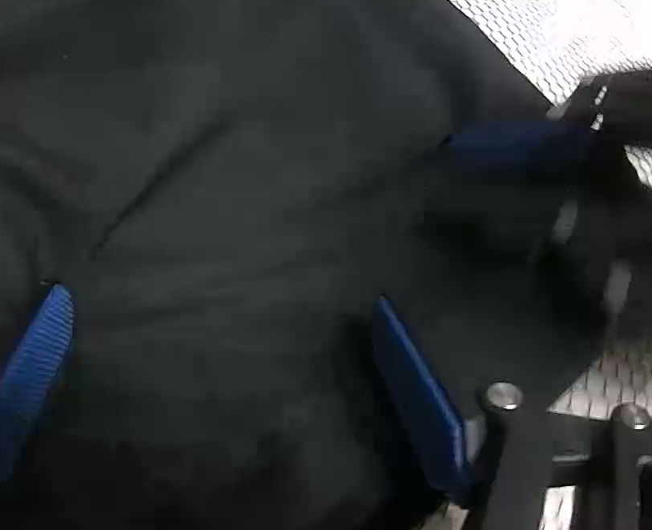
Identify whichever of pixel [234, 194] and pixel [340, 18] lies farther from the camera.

pixel [340, 18]

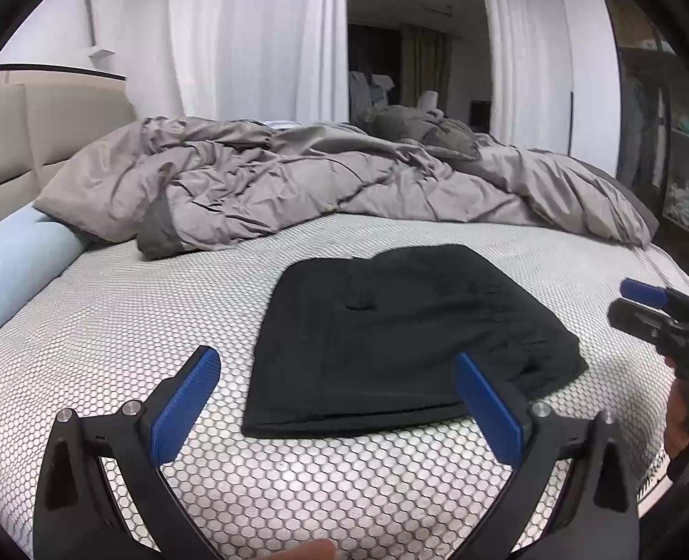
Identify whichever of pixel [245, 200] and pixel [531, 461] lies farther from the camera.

pixel [245, 200]

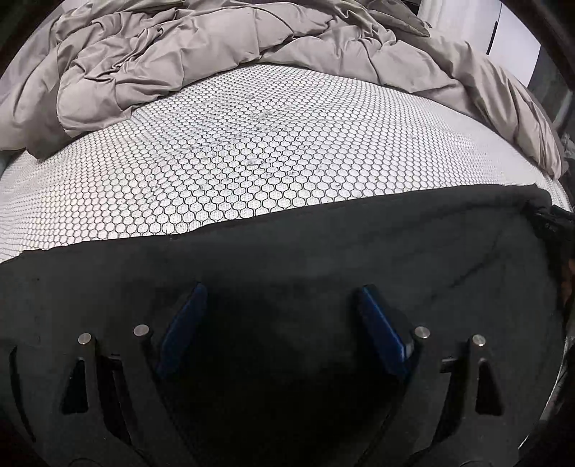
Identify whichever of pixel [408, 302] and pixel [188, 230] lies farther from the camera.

pixel [188, 230]

